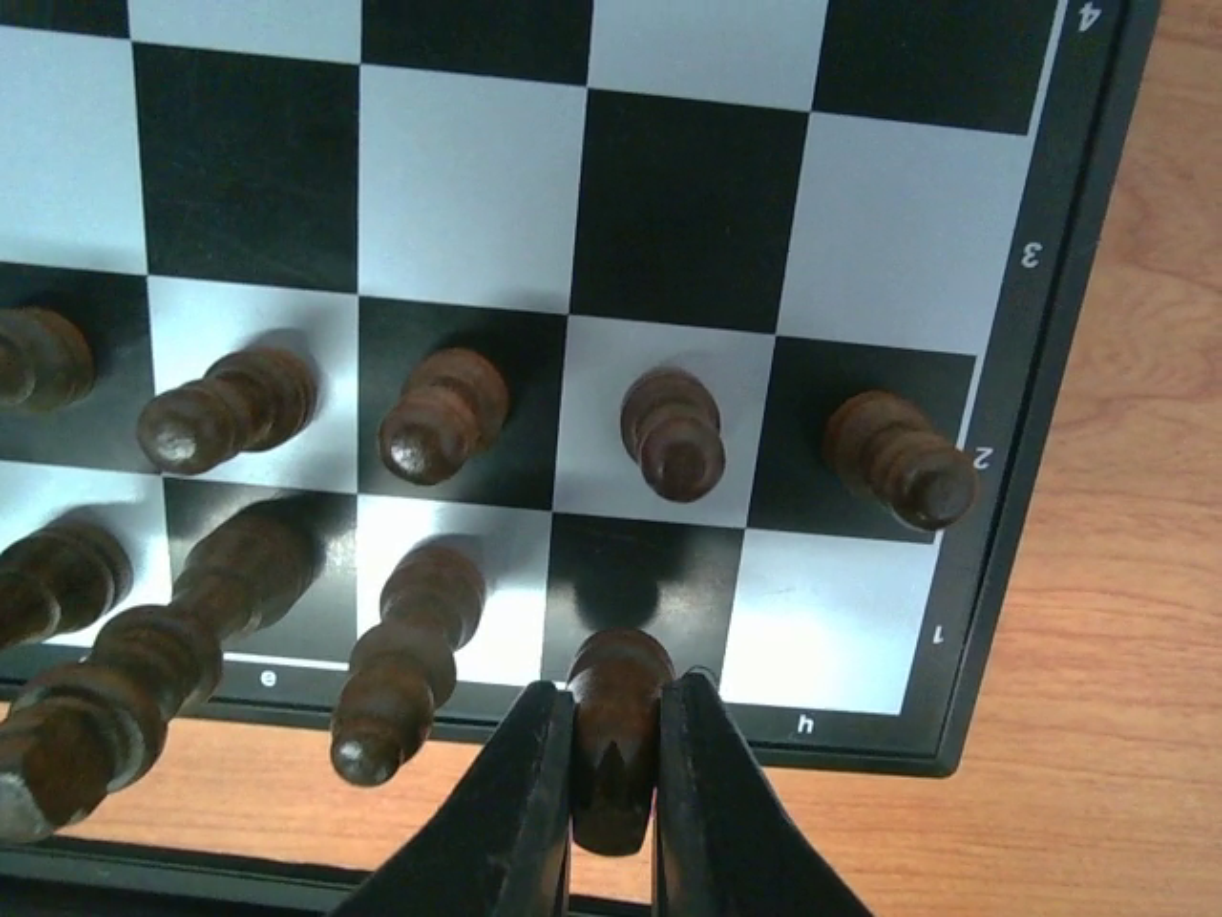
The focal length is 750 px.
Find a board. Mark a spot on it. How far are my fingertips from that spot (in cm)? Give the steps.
Where the fingertips would meet: pixel (620, 722), depth ≈ 9.5 cm
Board: pixel (697, 182), depth ≈ 10.7 cm
Forward = object depth - fingertip depth = 10.7 - 9.5 = 1.2 cm
Right of the fingertips ≈ 1.1 cm
Down from the fingertips ≈ -7.3 cm
Straight-line distance = √(forward² + right² + down²) = √(1.2² + 1.1² + (-7.3)²) = 7.5 cm
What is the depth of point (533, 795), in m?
0.065
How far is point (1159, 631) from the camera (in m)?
0.146
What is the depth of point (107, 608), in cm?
12.1
